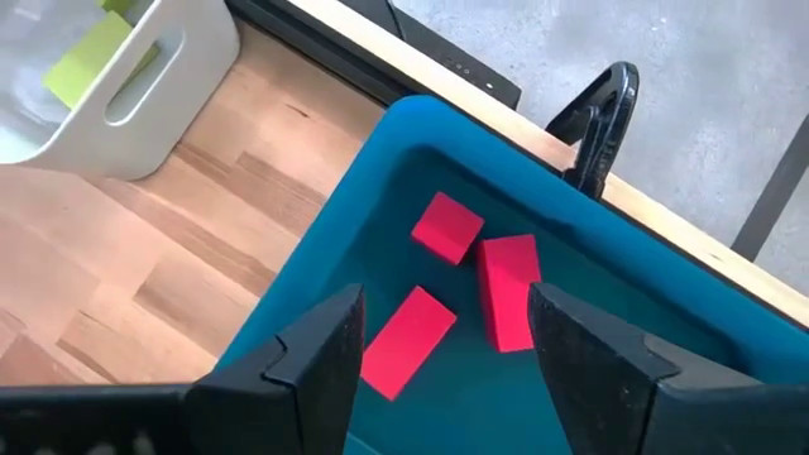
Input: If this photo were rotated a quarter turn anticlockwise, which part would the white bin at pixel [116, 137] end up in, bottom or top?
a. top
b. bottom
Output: b
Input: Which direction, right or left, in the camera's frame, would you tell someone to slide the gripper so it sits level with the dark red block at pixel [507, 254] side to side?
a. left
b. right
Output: b
